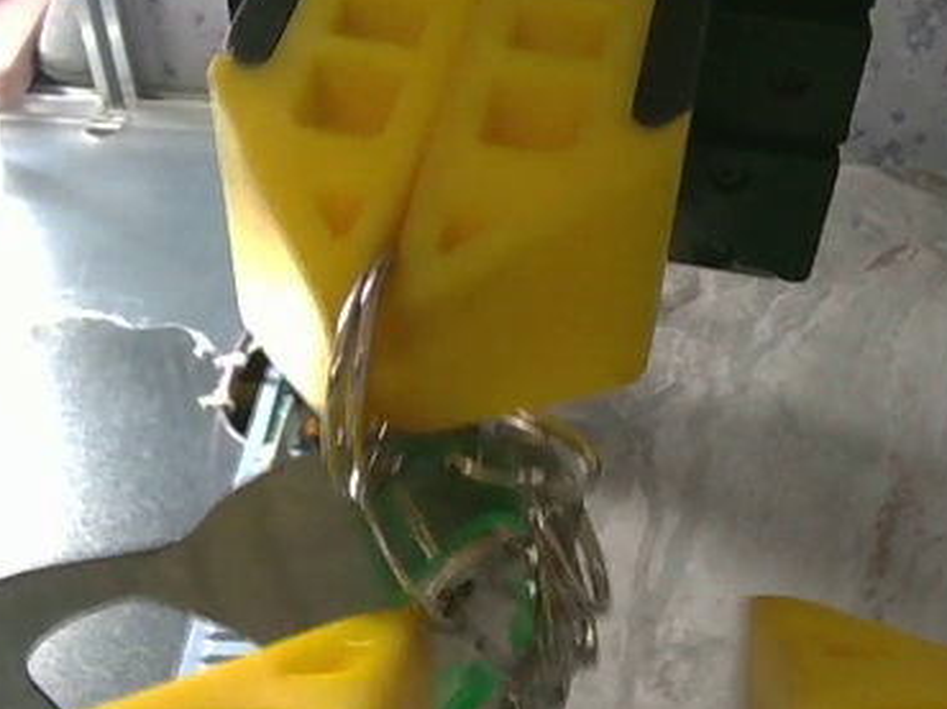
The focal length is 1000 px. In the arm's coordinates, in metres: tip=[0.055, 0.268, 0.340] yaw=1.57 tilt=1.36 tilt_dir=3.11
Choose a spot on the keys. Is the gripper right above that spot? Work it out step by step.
Keys: pixel (495, 584)
Where the gripper would land: below the image
Offset right in the image ≈ -0.009 m
Offset up in the image ≈ 0.012 m
Image right, in the arm's axes = (cos(yaw), sin(yaw)) = (cos(1.57), sin(1.57)) = (0.001, 1.000)
Image up, in the arm's axes = (-sin(yaw), cos(yaw)) = (-1.000, 0.001)
Move = offset right * image right + offset up * image up = -0.009 * (0.001, 1.000) + 0.012 * (-1.000, 0.001) = (-0.012, -0.009) m
New position = tip + move = (0.055, 0.268) + (-0.012, -0.009) = (0.043, 0.259) m
Distance to move = sqrt((-0.012)^2 + (-0.009)^2) = 0.015 m
Lined up (within 0.02 m)? 0.015 < 0.02, so yes
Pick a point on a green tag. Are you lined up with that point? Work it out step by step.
Green tag: pixel (444, 597)
Where the gripper would land: below the image
Offset right in the image ≈ -0.014 m
Offset up in the image ≈ 0.010 m
Image right, in the arm's axes = (cos(yaw), sin(yaw)) = (cos(1.57), sin(1.57)) = (0.001, 1.000)
Image up, in the arm's axes = (-sin(yaw), cos(yaw)) = (-1.000, 0.001)
Move = offset right * image right + offset up * image up = -0.014 * (0.001, 1.000) + 0.010 * (-1.000, 0.001) = (-0.010, -0.014) m
New position = tip + move = (0.055, 0.268) + (-0.010, -0.014) = (0.045, 0.254) m
Distance to move = sqrt((-0.010)^2 + (-0.014)^2) = 0.017 m
Lined up (within 0.02 m)? 0.017 < 0.02, so yes
